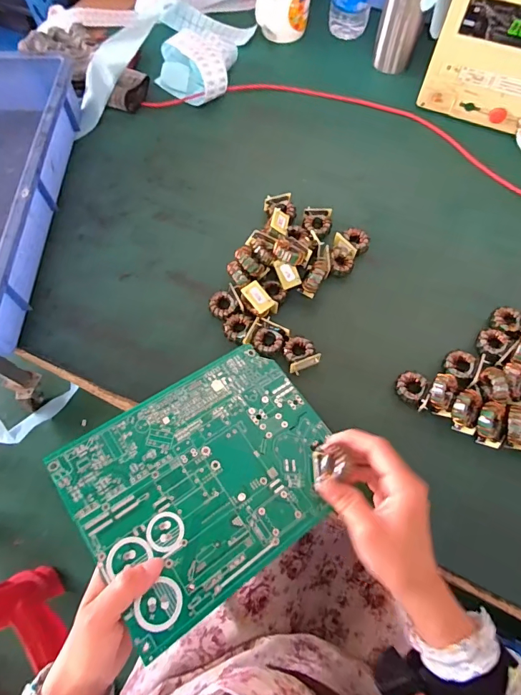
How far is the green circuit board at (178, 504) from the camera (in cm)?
36.5
